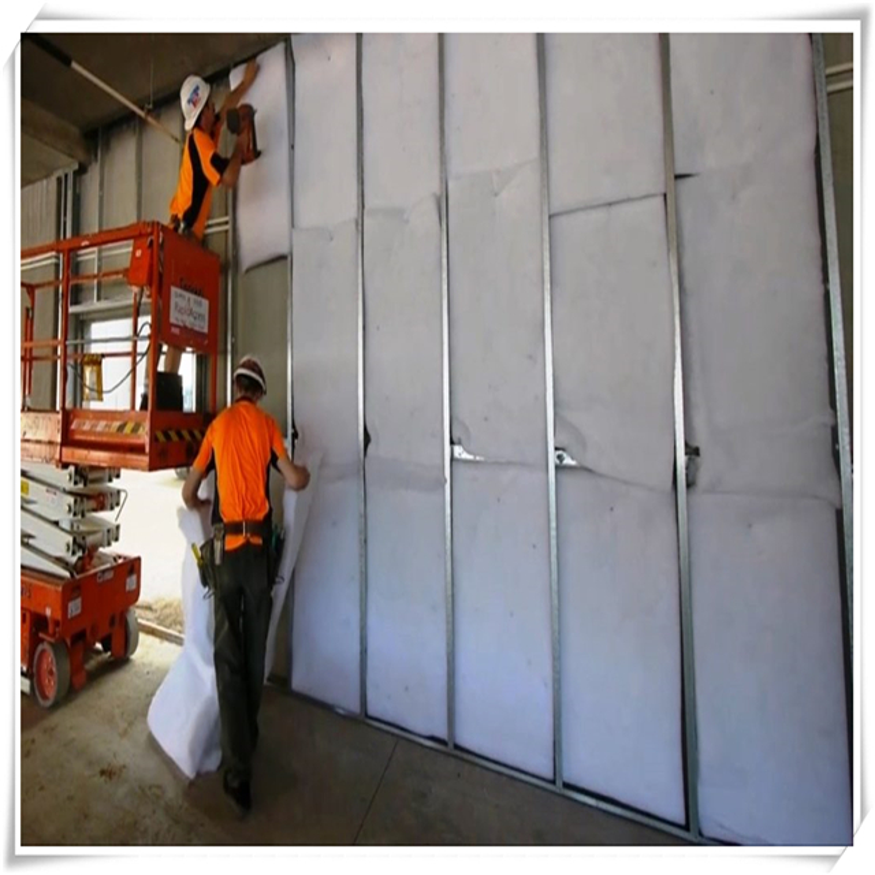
Query: Find the difference in distance from the camera, the white hard hat @ column 193, row 99 versus the vertical metal batten @ column 681, row 465. Give it in metres. Round it. Just the number.
Result: 0.8
Query: Find the difference in distance from the camera, the spot at column 54, row 531 versus the spot at column 600, row 419. Give it in metres. Round it. Just the number.
Result: 0.6
Query: Find the difference in distance from the camera, the spot at column 475, row 708 versus the spot at column 767, row 626. Give it in metres. Round it. Just the number.
Result: 0.5
Query: Could you work out the distance between the spot at column 475, row 708 and the spot at column 54, row 531 (metres)? Round it. Just the number.
Result: 2.3
